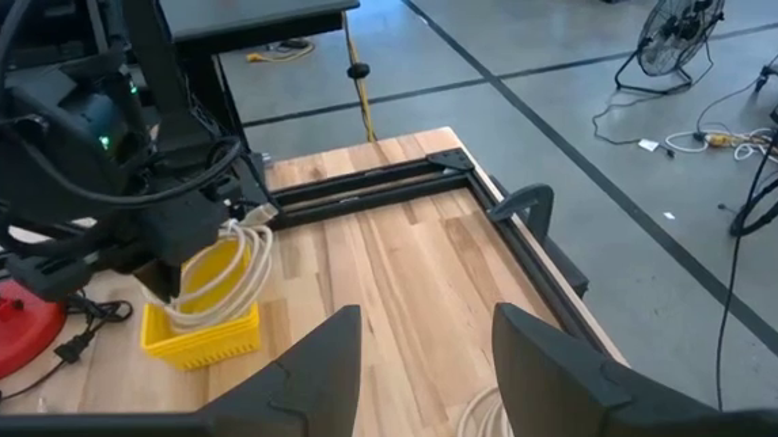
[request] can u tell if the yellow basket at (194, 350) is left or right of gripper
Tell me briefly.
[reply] I'm going with left.
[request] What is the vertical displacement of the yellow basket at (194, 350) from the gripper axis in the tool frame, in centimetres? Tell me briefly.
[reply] That's 20.5 cm down, gripper frame.
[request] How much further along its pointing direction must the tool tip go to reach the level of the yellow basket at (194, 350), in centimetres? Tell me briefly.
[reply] About 29.3 cm along the axis.
